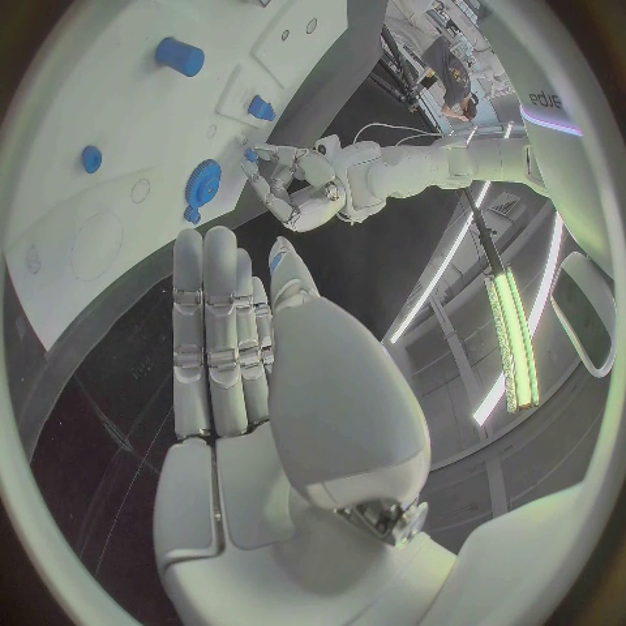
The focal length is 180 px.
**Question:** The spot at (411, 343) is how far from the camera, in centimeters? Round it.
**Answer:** 251 cm

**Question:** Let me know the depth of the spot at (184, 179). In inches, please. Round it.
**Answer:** 7 in

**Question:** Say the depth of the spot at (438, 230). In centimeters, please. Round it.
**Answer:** 102 cm

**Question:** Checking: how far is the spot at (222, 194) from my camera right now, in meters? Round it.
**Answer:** 0.29 m

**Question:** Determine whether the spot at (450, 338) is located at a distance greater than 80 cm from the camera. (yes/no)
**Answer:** yes

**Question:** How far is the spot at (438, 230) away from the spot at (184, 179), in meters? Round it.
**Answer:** 1.45 m

